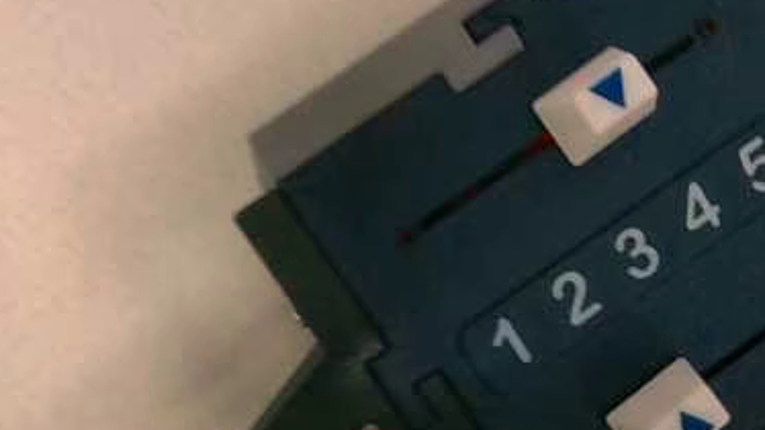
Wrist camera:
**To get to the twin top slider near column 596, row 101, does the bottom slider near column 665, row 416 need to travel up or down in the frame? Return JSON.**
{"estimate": "up"}

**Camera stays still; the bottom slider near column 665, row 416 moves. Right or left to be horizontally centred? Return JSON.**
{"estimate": "left"}

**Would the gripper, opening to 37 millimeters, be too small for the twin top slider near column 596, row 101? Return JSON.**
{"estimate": false}

